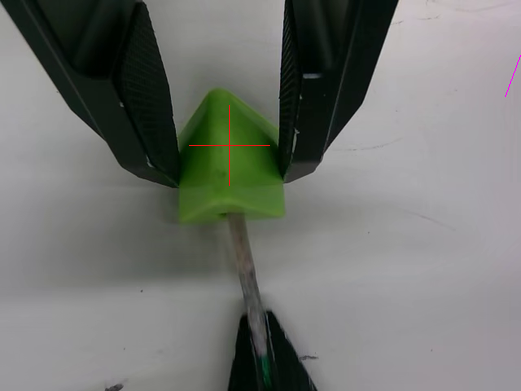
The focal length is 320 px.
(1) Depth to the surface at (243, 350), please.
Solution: Approximately 0.086 m.
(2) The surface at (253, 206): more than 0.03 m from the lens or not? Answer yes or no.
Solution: Yes.
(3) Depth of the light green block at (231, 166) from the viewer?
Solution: Approximately 0.078 m.
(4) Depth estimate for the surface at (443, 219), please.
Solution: Approximately 0.109 m.
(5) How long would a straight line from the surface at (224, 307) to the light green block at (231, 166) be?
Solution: Approximately 0.041 m.
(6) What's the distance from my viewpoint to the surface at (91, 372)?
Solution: Approximately 0.088 m.
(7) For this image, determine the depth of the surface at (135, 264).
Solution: Approximately 0.091 m.
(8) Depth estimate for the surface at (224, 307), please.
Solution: Approximately 0.091 m.
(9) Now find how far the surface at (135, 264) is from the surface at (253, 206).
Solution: Approximately 0.039 m.
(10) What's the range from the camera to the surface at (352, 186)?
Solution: Approximately 0.107 m.
